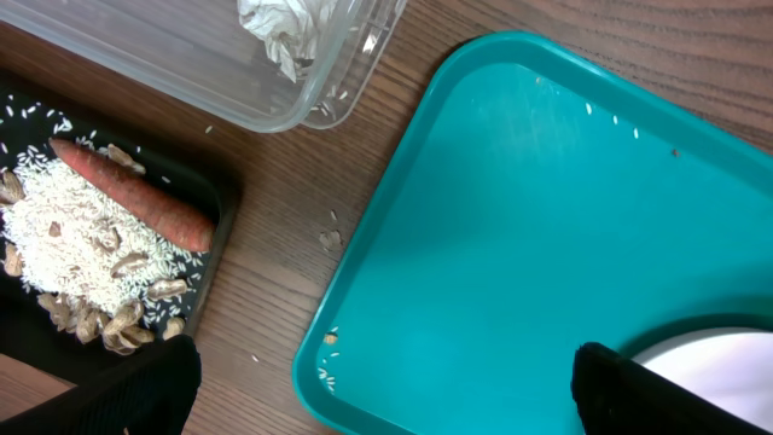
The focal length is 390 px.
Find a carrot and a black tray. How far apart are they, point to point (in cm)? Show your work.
Carrot: at (167, 215), depth ~ 25.1 cm
Black tray: at (44, 348), depth ~ 30.6 cm
Difference in the image plane ~ 16.6 cm
Depth difference = 30.6 - 25.1 = 5.5 cm
Distance = sqrt(difference in the image plane**2 + depth difference**2) = sqrt(16.6**2 + 5.5**2) = 17.5 cm
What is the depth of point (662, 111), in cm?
22.4
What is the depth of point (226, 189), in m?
0.27
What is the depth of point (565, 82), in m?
0.23
